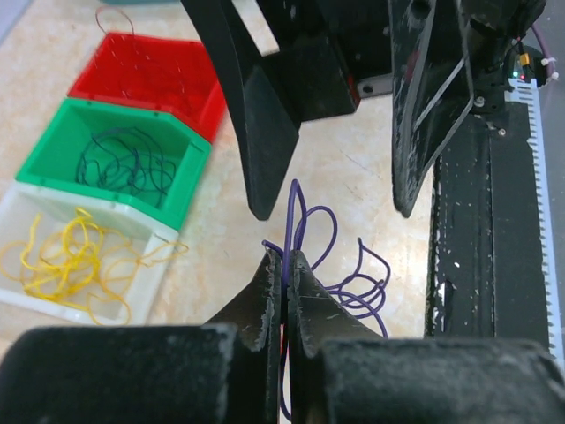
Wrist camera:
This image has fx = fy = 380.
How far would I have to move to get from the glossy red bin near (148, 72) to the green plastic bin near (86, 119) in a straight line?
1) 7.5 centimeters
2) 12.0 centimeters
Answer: 2
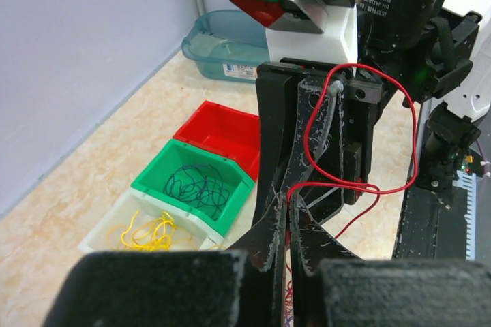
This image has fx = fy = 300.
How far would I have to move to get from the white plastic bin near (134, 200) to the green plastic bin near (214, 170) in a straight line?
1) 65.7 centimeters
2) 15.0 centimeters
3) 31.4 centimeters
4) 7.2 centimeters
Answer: 2
